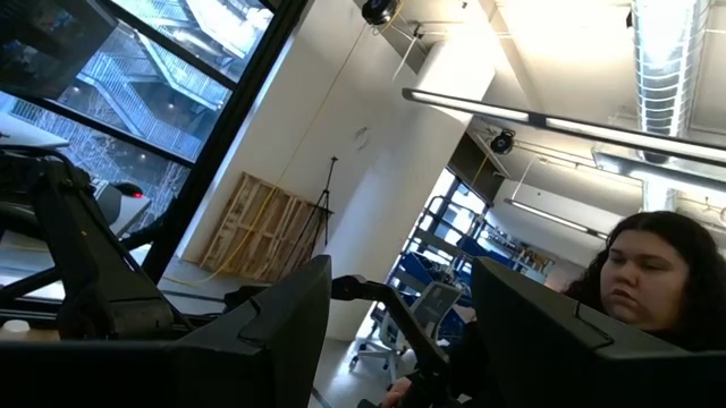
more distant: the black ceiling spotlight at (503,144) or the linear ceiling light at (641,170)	The black ceiling spotlight
